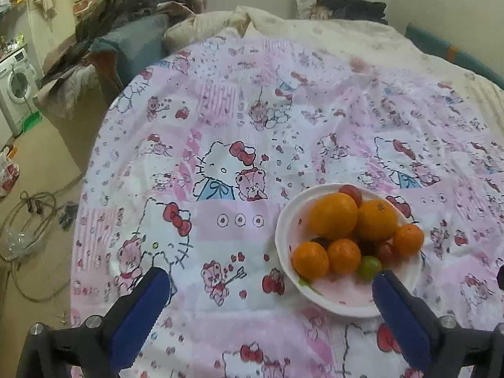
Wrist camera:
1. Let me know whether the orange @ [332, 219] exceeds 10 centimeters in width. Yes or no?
no
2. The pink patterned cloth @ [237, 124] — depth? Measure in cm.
~44.3 centimeters
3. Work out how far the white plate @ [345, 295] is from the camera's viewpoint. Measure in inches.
~10.1 inches
